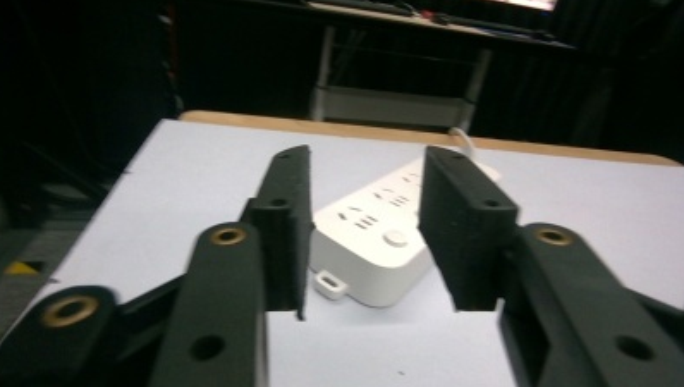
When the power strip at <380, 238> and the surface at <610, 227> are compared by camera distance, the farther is the surface at <610, 227>.
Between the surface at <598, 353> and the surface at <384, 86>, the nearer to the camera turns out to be the surface at <598, 353>.
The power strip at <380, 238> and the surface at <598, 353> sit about 182 mm from each other.
